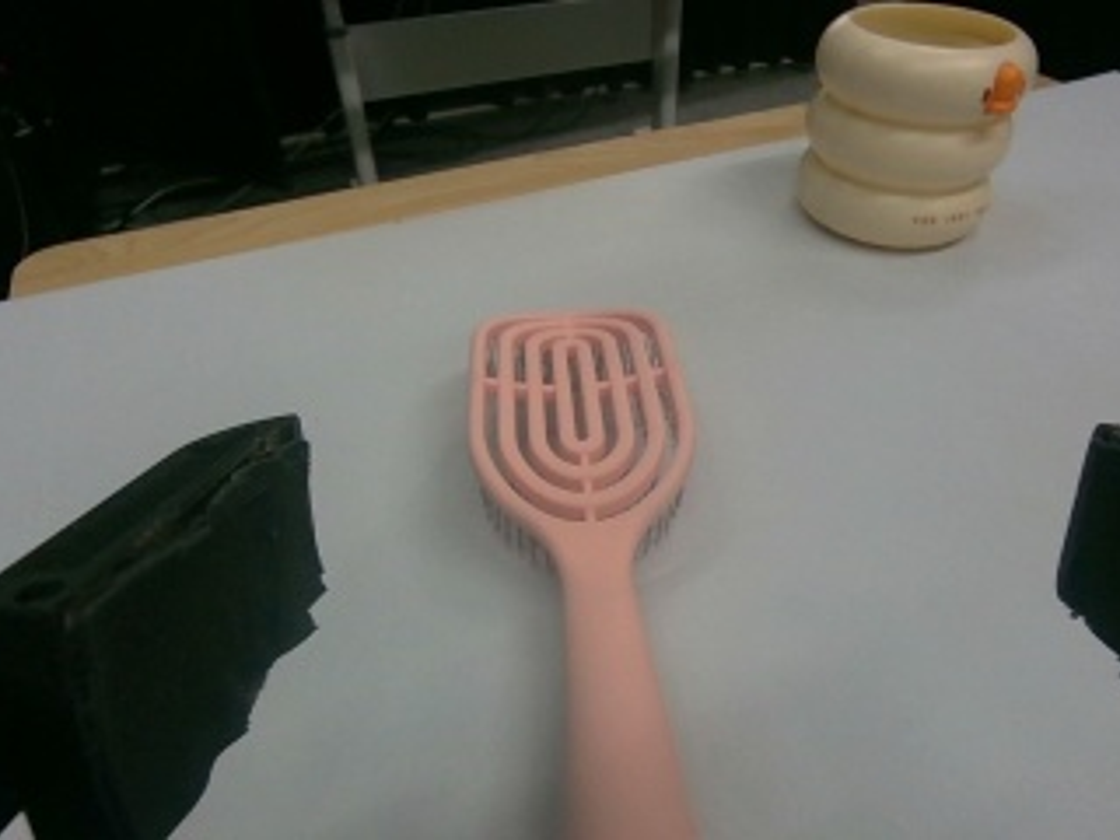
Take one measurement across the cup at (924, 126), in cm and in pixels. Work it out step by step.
True size ≈ 9.6 cm
Opposite edges: (811, 110), (1009, 139)
Apparent size = sqrt((1009 - 811)^2 + (139 - 110)^2) = 200 px
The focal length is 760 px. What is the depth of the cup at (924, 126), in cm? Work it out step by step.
Depth = focal length * true size / apparent size = 760 * 9.6 / 200 = 36.5 cm
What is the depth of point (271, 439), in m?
0.082
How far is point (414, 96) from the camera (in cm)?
176.0
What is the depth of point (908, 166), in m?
0.366
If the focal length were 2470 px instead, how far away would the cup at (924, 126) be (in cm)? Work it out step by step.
Depth = focal length * true size / apparent size = 2470 * 9.6 / 200 = 118.6 cm
